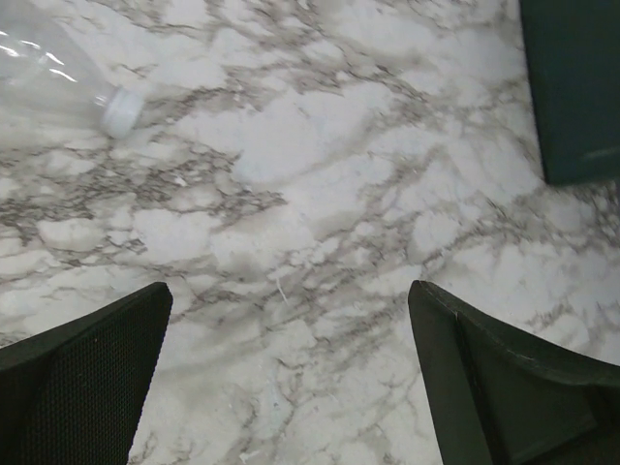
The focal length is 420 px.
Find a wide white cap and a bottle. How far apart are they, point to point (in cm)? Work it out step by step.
Wide white cap: pixel (121, 116), depth ≈ 26.7 cm
Bottle: pixel (4, 48), depth ≈ 27.2 cm
Offset in the image plane ≈ 9.2 cm
Depth offset = 27.2 − 26.7 = 0.5 cm
Straight-line distance = √(offset in the image plane² + depth offset²) = √(9.2² + 0.5²) = 9.2 cm
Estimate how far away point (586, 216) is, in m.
0.588
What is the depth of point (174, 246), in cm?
31.7
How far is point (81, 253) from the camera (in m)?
0.287
